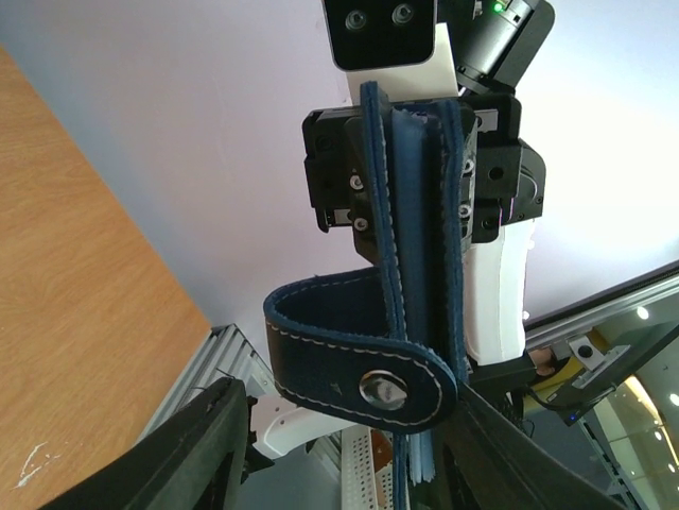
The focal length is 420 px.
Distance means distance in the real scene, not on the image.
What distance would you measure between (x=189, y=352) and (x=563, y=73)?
2.383 feet

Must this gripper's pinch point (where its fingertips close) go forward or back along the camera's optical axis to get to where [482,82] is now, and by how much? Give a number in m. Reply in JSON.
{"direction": "forward", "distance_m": 0.147}

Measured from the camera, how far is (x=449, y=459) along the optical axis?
3.33 inches

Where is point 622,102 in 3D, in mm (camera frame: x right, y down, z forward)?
(433, -225, 622)

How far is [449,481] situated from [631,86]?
73.5 cm

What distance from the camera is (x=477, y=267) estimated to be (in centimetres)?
34.7

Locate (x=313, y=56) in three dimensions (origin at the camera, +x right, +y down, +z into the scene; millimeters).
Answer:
(-34, -296, 629)

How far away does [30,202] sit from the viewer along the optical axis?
0.540 meters

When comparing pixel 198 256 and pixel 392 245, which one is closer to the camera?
pixel 392 245

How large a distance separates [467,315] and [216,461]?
34.6 cm

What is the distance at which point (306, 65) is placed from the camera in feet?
2.082

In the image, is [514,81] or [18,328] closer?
[514,81]

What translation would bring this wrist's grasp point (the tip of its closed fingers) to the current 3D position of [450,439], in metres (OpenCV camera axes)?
(0.022, 0.004, -0.013)

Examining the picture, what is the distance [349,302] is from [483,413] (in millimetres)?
49

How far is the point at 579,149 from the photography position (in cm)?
65.3

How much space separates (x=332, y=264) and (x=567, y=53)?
1.619 feet

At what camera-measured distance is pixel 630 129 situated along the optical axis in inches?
25.05

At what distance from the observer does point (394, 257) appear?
0.305 feet

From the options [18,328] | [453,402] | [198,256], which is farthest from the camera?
[198,256]

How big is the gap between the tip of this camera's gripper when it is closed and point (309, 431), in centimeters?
42.1

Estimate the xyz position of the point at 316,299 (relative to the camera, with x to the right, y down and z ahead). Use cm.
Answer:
(-0.5, 1.3, 11.1)

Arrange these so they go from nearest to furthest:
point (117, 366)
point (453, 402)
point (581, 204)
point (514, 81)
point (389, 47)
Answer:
point (453, 402), point (389, 47), point (514, 81), point (117, 366), point (581, 204)

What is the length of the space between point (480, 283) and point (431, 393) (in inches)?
11.50

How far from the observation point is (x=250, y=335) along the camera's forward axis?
33.23 inches

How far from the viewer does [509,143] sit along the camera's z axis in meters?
0.200

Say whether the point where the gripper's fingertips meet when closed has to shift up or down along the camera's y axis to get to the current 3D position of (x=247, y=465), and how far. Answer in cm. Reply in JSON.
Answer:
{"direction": "down", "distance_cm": 21.6}

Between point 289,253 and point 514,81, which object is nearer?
point 514,81
